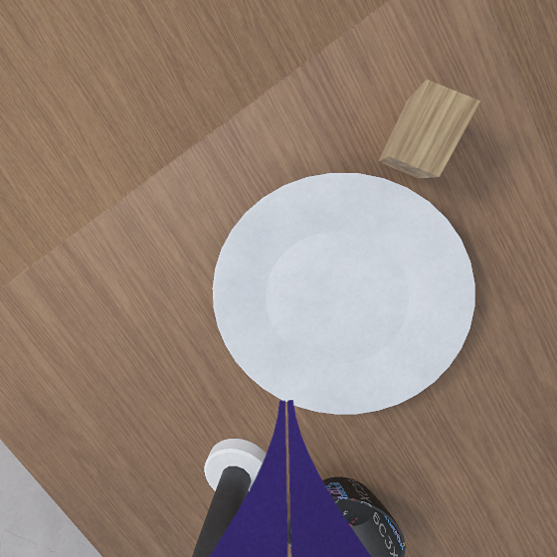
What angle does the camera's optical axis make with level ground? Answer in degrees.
71 deg
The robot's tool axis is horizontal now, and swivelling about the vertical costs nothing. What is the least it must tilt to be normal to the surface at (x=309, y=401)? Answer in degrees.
72 deg
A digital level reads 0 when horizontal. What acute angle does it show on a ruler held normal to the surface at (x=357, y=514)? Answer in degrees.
90 deg
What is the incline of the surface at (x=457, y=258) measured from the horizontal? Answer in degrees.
18 deg
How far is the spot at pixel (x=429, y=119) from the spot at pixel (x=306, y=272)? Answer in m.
0.170 m
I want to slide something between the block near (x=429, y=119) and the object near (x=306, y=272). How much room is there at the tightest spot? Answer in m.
0.012 m
